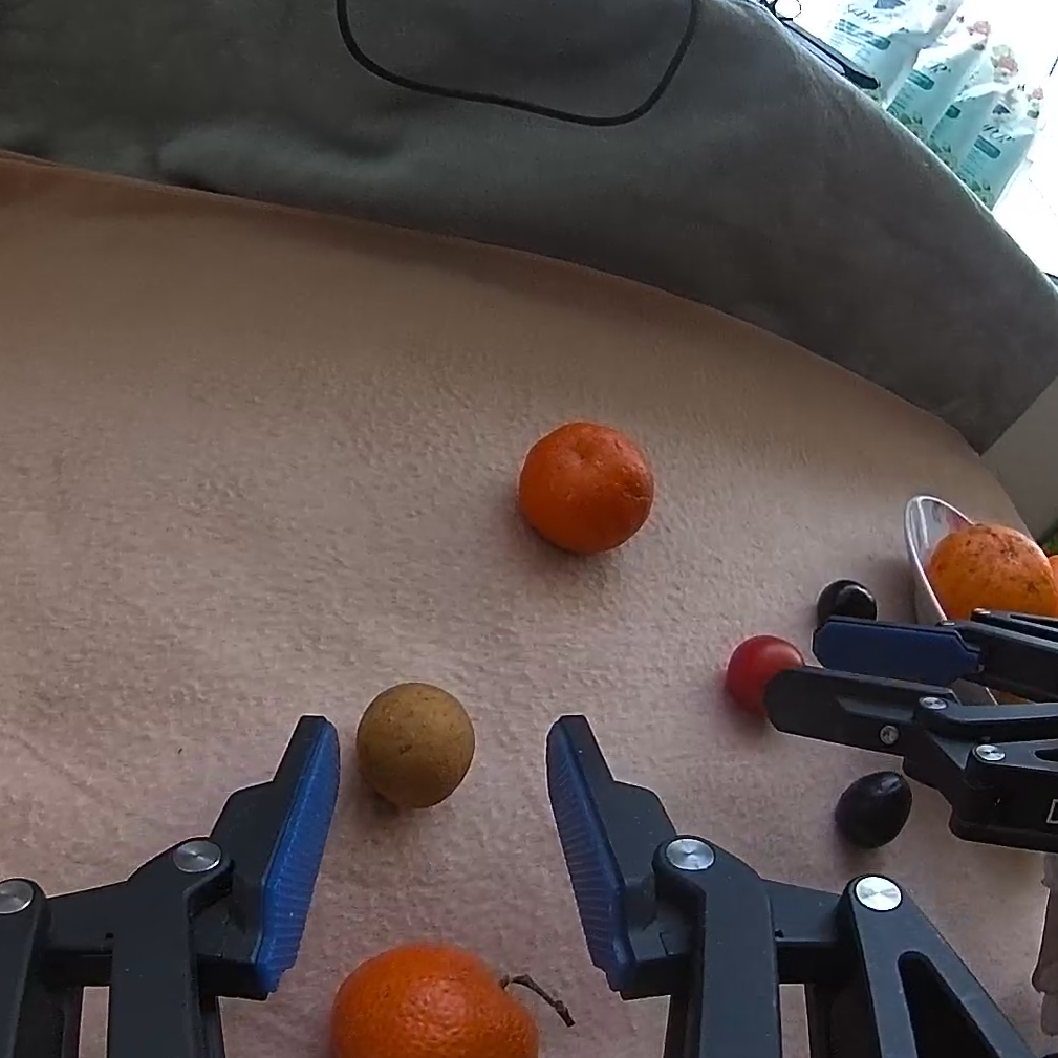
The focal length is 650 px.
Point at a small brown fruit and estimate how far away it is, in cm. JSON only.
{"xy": [416, 742], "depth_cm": 12.1}
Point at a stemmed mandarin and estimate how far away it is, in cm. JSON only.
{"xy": [433, 1035], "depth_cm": 7.8}
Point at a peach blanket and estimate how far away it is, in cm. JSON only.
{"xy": [89, 498], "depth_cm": 15.4}
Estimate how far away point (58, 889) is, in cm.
9.6
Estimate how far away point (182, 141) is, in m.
0.241
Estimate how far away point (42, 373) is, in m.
0.173
